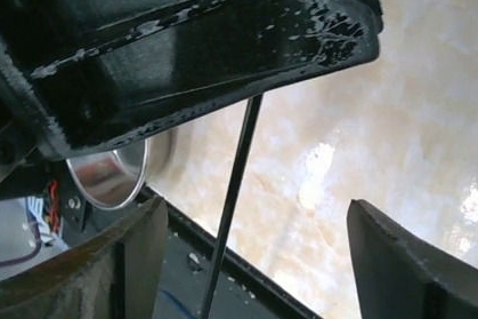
quick check: the round stainless-steel bowl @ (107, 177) left or right of the tool tip
For the round stainless-steel bowl, it's left.

Depth estimate for the round stainless-steel bowl, please.
Estimated at 42.0 cm.

